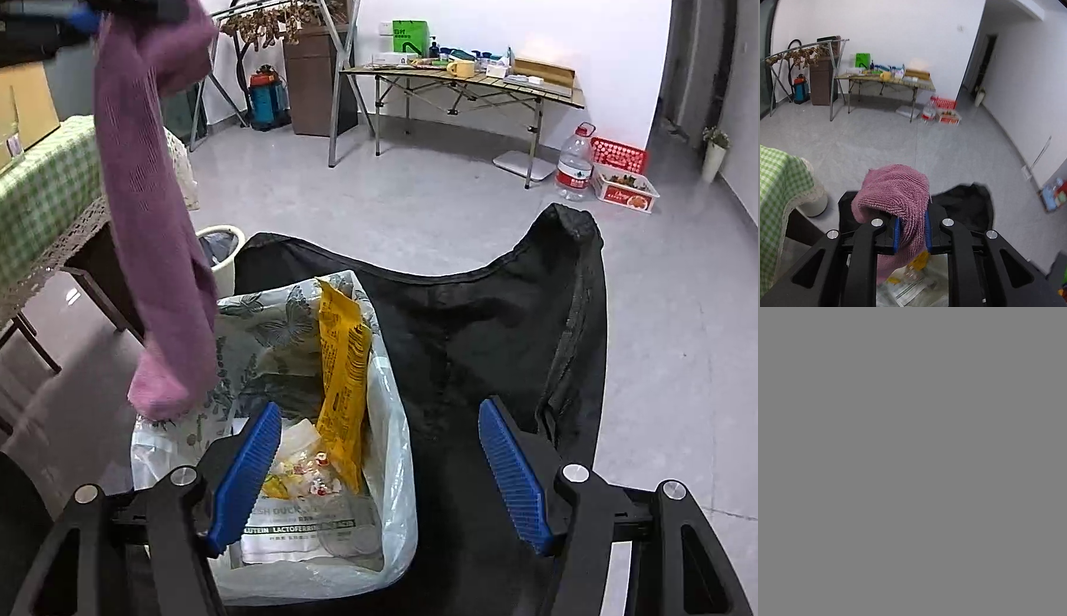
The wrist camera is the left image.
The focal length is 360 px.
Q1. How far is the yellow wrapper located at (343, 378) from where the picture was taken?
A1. Approximately 29.7 centimetres.

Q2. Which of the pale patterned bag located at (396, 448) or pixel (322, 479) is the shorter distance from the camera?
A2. The pale patterned bag located at (396, 448).

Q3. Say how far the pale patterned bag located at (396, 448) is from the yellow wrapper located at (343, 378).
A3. Approximately 9.3 centimetres.

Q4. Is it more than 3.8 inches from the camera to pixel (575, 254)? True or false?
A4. True.

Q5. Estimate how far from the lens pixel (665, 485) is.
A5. Approximately 6.1 centimetres.

